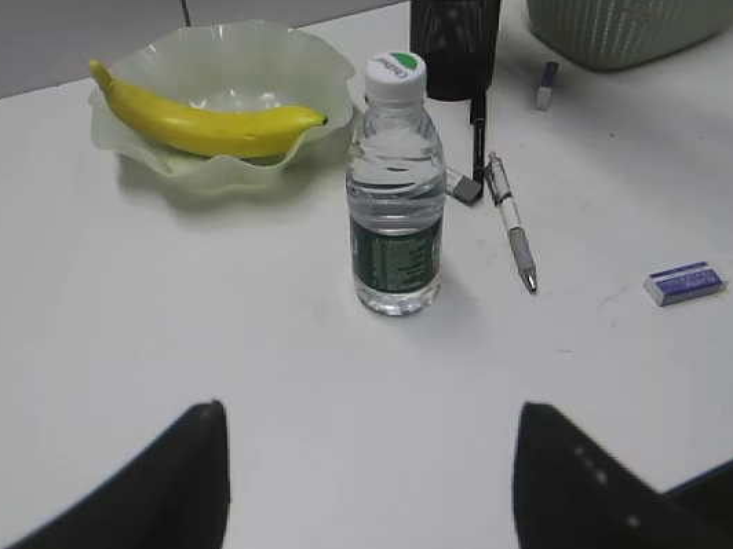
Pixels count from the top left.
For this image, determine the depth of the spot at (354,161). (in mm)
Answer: 375 millimetres.
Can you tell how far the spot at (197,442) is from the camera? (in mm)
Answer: 100 millimetres.
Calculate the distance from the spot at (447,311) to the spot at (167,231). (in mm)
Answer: 223 millimetres.
